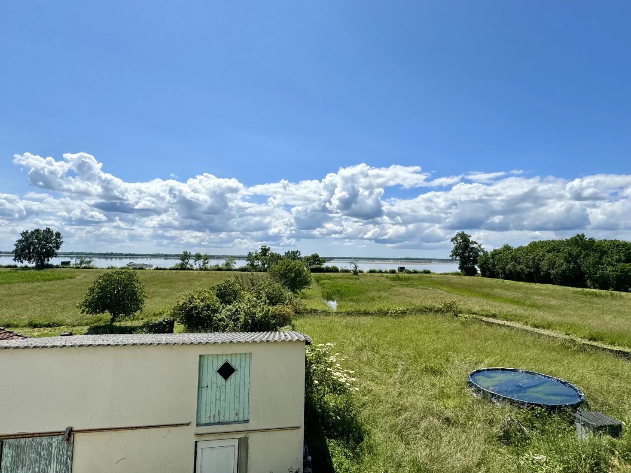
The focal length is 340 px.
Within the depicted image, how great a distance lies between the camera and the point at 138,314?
32823mm

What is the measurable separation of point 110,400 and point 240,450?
3005 millimetres

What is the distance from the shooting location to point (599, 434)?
387 inches

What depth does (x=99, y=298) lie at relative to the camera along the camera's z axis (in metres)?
26.9

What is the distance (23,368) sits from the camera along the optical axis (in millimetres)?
7280

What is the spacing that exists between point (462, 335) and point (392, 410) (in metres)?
13.9

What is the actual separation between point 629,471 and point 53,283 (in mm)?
69576

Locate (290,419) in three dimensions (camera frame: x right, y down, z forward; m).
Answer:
(-0.56, 4.25, 8.09)

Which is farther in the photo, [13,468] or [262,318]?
[262,318]

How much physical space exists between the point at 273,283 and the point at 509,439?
26057 mm

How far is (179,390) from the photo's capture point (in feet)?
25.6

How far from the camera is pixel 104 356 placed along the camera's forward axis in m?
7.58

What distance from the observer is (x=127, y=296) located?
27.6 metres

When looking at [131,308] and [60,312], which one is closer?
[131,308]

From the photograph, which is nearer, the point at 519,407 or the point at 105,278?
the point at 519,407

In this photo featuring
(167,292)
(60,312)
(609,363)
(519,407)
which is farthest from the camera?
(167,292)

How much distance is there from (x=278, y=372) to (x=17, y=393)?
17.0 ft

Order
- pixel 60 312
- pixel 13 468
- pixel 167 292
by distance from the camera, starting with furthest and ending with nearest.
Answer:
pixel 167 292
pixel 60 312
pixel 13 468

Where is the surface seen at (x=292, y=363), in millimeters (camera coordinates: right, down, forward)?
(-527, 3030, 8234)

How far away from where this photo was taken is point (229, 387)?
8.02 metres

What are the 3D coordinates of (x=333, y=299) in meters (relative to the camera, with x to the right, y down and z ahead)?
(2.60, 8.59, 46.32)

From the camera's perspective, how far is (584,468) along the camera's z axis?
8.71 m

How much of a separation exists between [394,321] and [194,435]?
23.4 meters
